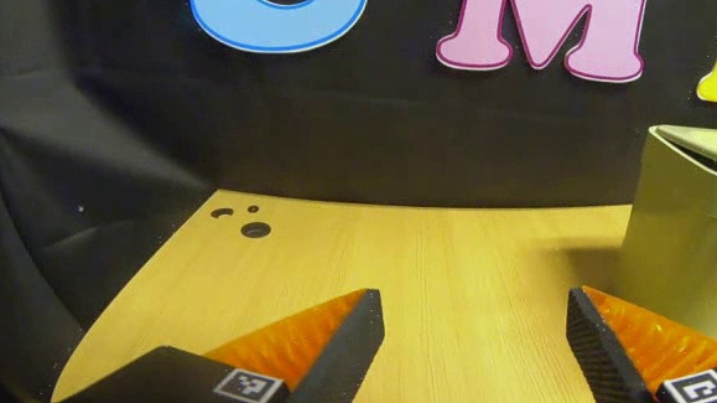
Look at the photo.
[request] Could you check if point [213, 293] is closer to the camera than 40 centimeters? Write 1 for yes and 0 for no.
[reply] 0
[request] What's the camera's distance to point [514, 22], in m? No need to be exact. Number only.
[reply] 0.46
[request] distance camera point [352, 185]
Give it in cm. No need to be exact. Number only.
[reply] 71
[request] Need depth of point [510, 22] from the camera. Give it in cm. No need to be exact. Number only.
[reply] 46
